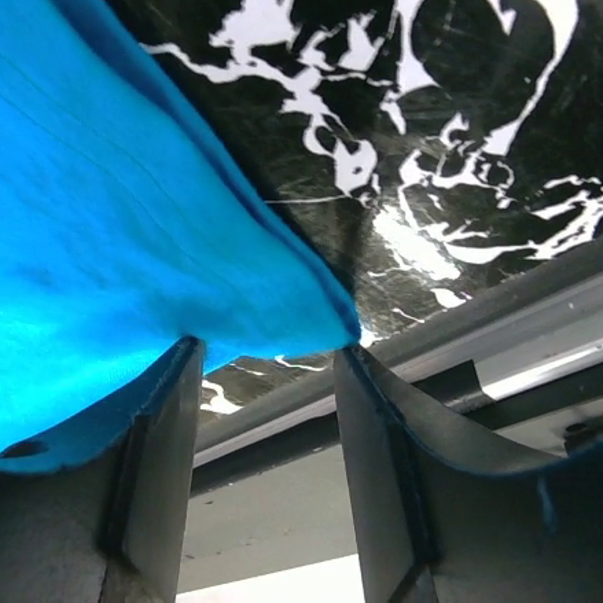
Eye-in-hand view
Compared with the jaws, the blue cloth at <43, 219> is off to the left.
